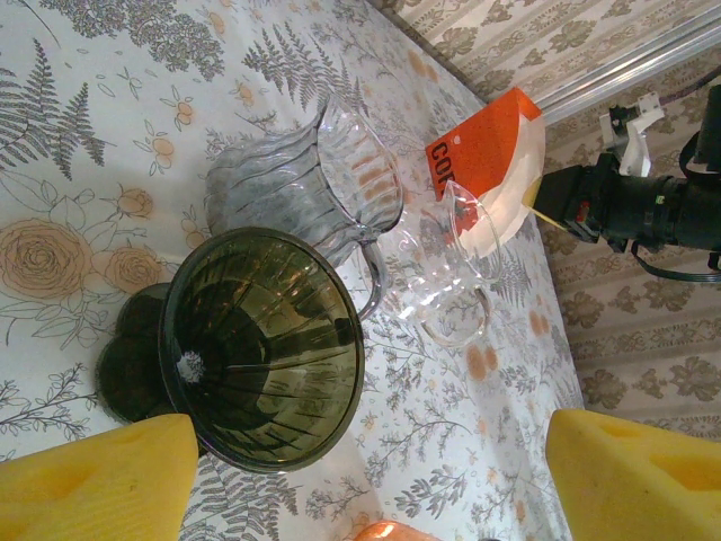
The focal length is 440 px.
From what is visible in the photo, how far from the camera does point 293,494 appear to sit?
10.54 inches

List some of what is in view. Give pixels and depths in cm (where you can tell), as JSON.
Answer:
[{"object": "clear dripper", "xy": [451, 276]}, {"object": "grey ribbed dripper", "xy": [299, 186], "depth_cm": 23.6}, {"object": "orange-edged filter pack", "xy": [479, 141], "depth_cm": 48.3}]

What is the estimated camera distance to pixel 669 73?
29.38 inches

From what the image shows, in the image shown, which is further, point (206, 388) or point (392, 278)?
point (392, 278)

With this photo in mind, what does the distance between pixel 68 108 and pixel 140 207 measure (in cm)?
6.2

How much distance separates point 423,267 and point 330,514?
0.193 metres

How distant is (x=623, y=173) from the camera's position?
0.395 meters

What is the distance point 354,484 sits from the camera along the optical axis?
1.005 ft

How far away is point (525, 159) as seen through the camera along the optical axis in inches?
18.17

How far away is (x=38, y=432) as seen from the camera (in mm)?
184

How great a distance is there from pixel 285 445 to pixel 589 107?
88.0 centimetres

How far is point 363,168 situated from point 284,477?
0.195 meters

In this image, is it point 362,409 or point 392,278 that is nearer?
point 362,409

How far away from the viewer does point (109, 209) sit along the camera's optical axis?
0.764ft

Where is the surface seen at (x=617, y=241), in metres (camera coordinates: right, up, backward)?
(0.242, 0.028, -0.415)

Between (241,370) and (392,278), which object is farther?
(392,278)

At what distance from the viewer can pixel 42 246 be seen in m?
0.205

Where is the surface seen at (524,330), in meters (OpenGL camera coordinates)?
(0.226, -0.084, -0.618)
